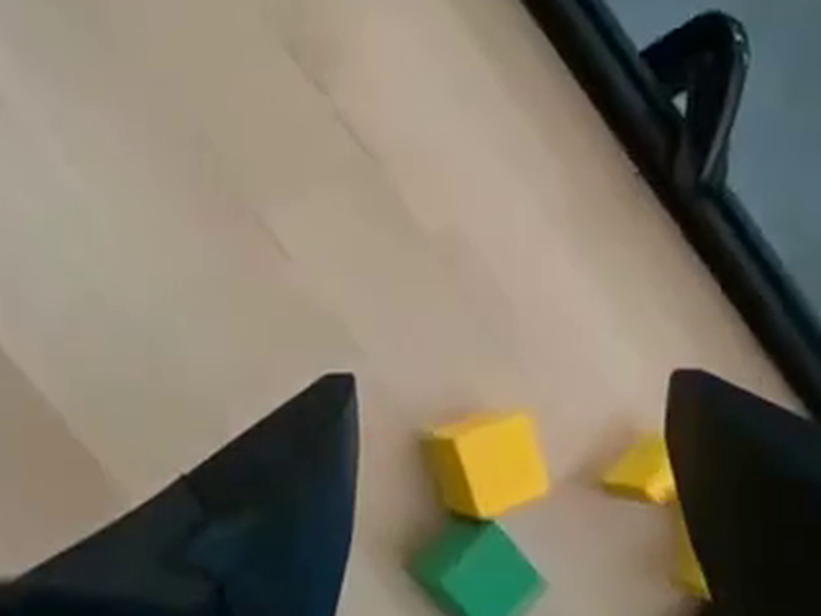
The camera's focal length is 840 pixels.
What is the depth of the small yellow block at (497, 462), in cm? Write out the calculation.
Actual size ≈ 4.2 cm
Endpoints: (433, 481), (542, 450)
Size in the image = sqrt((542 - 433)^2 + (481 - 450)^2) = 113 px
Depth = focal length * actual size / size in the image = 840 * 4.2 / 113 = 31.2 cm
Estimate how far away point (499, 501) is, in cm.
29.5
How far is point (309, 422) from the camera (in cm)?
9.0
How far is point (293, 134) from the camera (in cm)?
31.2
